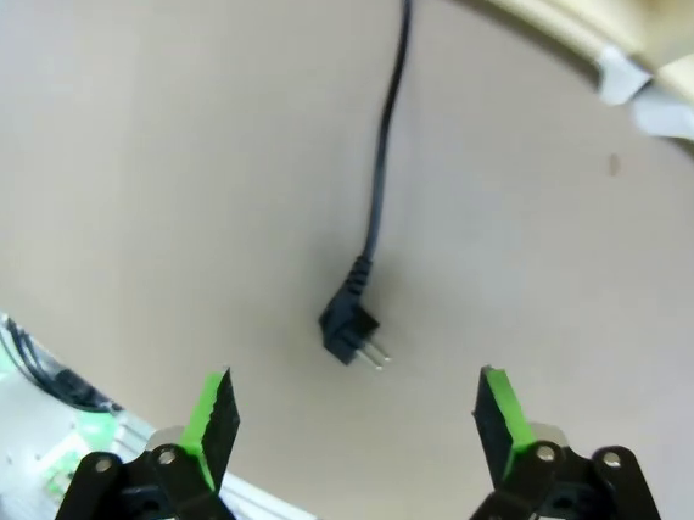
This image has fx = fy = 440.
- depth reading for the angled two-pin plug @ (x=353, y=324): 281 millimeters
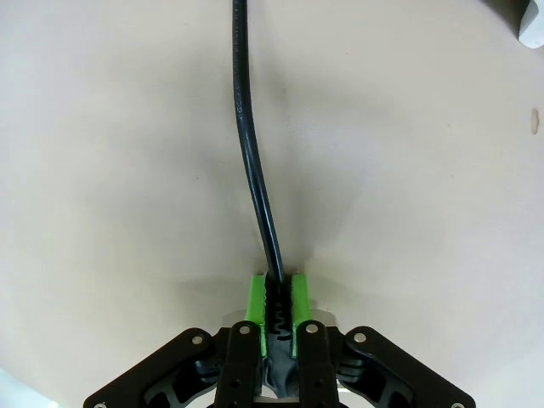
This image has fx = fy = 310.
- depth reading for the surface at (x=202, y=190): 144 millimeters
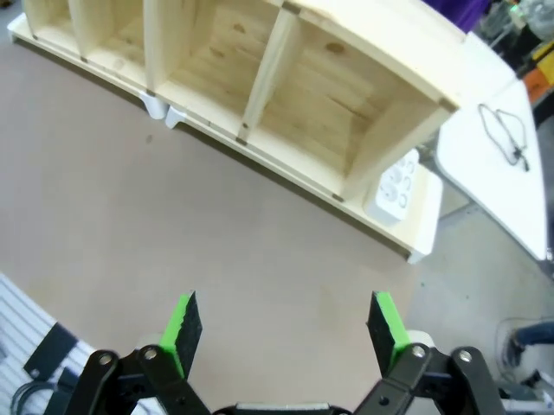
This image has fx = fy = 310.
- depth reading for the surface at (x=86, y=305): 412 millimeters
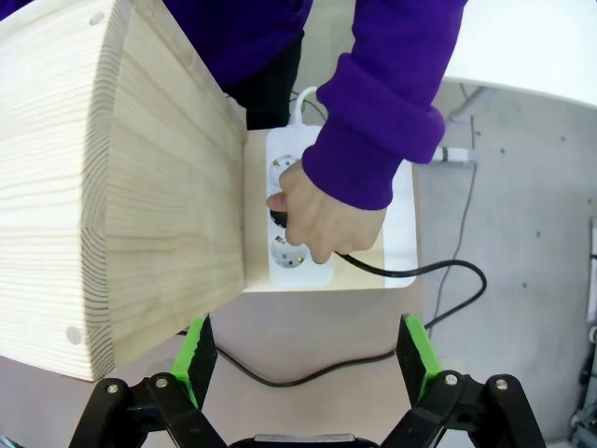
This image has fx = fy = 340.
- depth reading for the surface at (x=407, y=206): 388 millimeters
